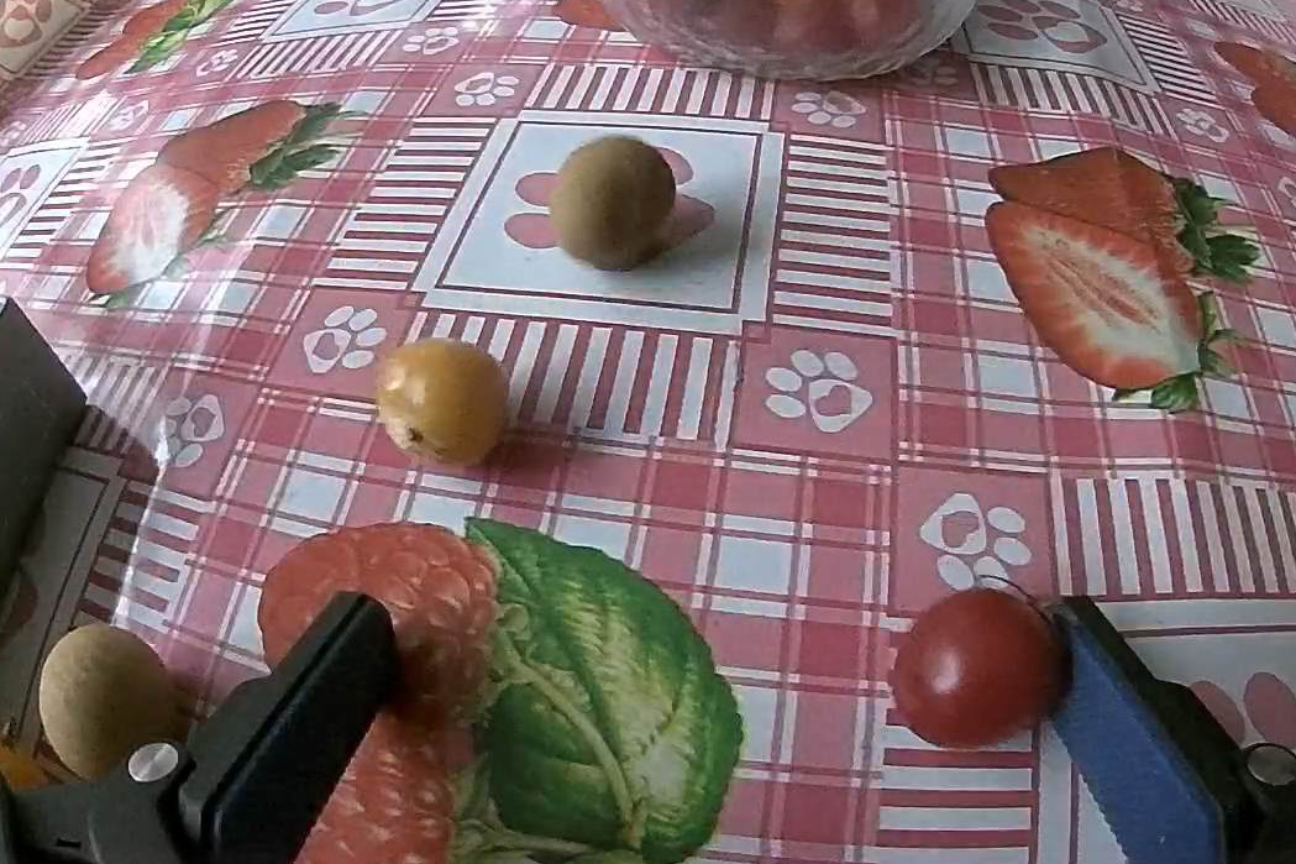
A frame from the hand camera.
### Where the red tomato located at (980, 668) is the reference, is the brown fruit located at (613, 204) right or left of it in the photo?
Left

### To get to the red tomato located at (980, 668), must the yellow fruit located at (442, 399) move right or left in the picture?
Right

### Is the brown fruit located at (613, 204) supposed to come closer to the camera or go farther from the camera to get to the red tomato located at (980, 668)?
Closer

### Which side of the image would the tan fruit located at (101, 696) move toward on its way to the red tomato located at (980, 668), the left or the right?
Right

